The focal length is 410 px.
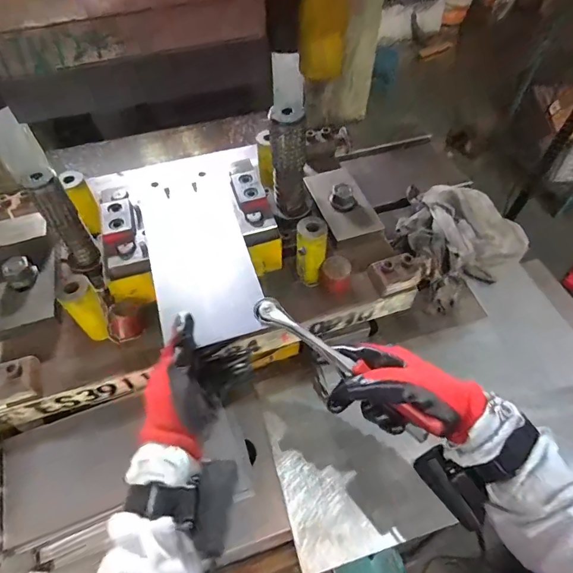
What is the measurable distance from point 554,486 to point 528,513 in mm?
31

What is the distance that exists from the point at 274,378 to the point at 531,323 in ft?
1.485

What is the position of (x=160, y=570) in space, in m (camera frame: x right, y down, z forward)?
(-0.094, 0.212, 0.305)

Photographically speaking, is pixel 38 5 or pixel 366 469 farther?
pixel 366 469

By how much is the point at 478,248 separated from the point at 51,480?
2.523 feet

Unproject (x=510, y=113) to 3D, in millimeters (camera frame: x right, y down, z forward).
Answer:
(1236, -957, 2254)

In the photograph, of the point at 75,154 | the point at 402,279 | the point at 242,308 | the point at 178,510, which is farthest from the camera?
the point at 75,154

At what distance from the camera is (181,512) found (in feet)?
1.096

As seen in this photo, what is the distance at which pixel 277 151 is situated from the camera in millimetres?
524

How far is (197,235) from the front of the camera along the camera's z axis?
1.772 ft

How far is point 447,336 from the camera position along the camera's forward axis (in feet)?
2.310

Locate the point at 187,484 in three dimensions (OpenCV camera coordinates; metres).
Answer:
(-0.084, 0.168, 0.347)

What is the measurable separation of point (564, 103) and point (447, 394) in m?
1.861

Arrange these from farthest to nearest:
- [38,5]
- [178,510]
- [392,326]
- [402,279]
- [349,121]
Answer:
[349,121] > [392,326] > [402,279] > [178,510] > [38,5]

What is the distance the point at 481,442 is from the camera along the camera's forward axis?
0.344 meters

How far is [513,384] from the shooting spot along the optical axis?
657 millimetres

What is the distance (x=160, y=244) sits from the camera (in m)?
0.529

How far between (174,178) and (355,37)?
1.820ft

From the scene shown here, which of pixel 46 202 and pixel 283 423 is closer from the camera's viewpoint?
pixel 46 202

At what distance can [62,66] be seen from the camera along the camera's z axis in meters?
0.319

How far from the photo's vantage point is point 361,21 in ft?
2.801

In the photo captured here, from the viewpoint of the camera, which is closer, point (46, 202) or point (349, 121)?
point (46, 202)

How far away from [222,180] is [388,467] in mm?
477
